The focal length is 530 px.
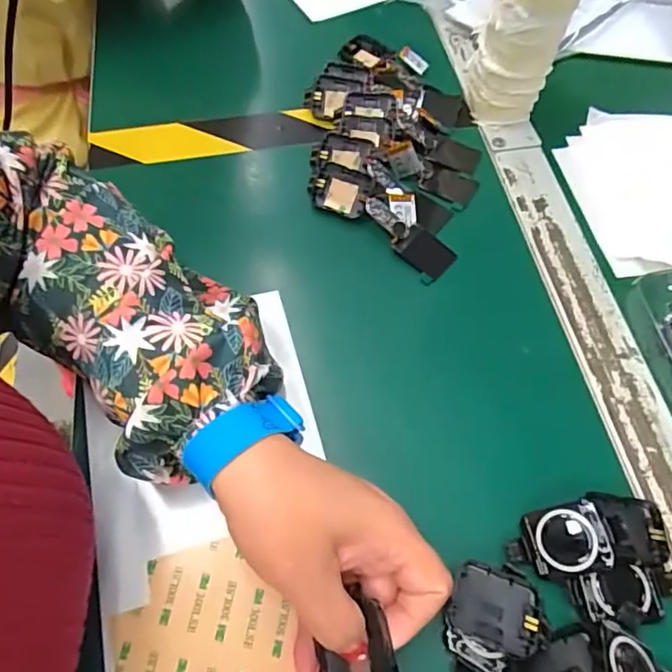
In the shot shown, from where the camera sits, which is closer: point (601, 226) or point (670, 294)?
point (670, 294)

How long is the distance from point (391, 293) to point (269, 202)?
4.63 inches

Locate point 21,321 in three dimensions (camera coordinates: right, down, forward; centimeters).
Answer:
(-16.2, -0.7, 27.5)

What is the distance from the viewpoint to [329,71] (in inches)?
16.60

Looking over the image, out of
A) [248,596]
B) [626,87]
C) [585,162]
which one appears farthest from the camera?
[626,87]

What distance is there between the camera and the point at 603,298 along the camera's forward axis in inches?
13.84

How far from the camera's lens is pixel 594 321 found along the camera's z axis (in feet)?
1.124

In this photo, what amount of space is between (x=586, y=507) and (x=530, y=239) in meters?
0.186

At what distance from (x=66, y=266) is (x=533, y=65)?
1.092 feet

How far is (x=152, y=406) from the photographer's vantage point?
23.4 cm

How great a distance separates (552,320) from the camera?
0.333m

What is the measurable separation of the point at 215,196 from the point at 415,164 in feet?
0.500

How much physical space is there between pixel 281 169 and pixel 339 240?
74mm

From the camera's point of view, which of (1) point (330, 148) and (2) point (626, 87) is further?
(2) point (626, 87)

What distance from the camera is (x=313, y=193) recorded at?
383mm

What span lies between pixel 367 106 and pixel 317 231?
0.106 metres

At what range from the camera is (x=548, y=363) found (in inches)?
12.95

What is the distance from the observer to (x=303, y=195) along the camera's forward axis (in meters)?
0.390

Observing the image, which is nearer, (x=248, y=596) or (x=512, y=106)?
(x=248, y=596)

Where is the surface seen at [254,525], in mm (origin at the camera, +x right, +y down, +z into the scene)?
(-33, 77, 218)

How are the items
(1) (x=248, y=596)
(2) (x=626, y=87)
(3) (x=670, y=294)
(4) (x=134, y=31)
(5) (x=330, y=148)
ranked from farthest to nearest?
(4) (x=134, y=31) → (2) (x=626, y=87) → (5) (x=330, y=148) → (3) (x=670, y=294) → (1) (x=248, y=596)

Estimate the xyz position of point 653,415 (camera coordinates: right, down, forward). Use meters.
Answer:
(0.187, 0.046, 0.313)

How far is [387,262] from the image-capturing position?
364mm
